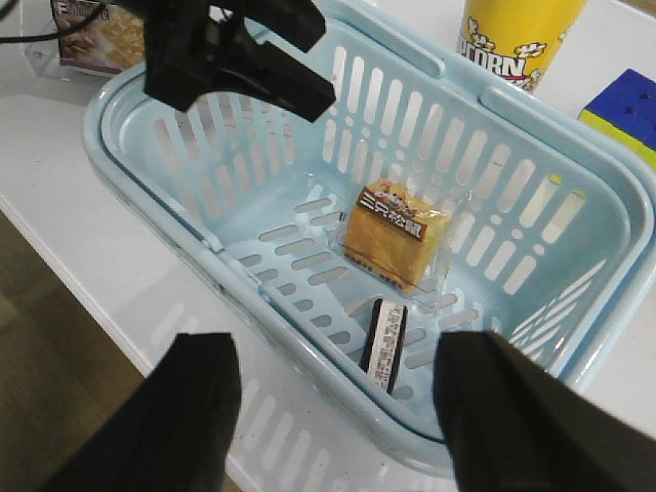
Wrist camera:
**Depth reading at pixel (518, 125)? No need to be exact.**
around 13 inches

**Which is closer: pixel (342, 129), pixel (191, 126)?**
pixel (191, 126)

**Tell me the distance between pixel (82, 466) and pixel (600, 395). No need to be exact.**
around 17 inches

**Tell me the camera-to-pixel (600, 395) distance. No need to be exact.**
around 16 inches

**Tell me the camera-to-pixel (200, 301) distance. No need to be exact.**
around 18 inches

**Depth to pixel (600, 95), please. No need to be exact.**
around 19 inches

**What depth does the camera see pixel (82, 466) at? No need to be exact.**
around 3 inches

